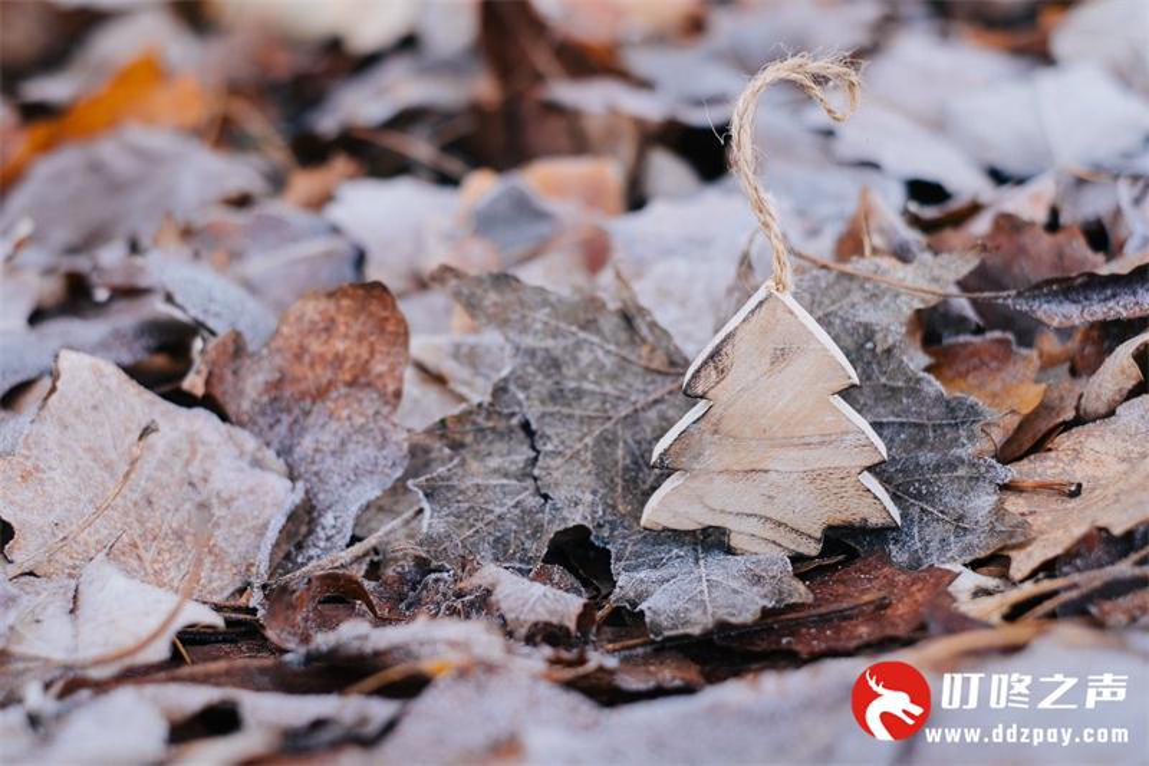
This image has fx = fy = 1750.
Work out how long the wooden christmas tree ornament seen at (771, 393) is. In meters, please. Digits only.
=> 0.107
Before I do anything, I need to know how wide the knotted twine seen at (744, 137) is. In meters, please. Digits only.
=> 0.024
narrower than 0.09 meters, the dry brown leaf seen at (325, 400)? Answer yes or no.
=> yes
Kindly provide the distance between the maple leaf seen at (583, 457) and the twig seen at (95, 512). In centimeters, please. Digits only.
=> 11.3
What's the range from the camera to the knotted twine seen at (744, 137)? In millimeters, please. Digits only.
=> 370
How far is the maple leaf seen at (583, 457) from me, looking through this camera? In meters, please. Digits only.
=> 0.411
